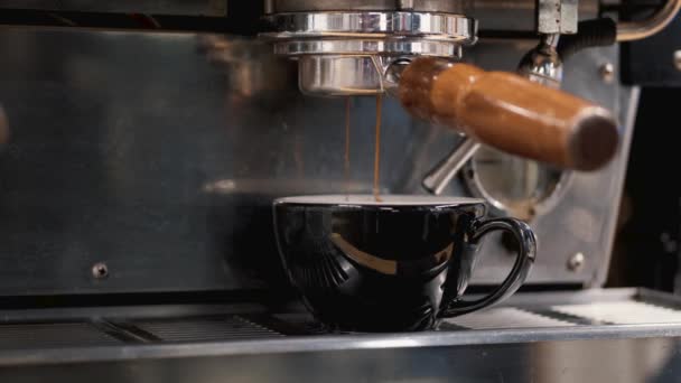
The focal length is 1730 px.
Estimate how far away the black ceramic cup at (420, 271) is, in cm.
74.1
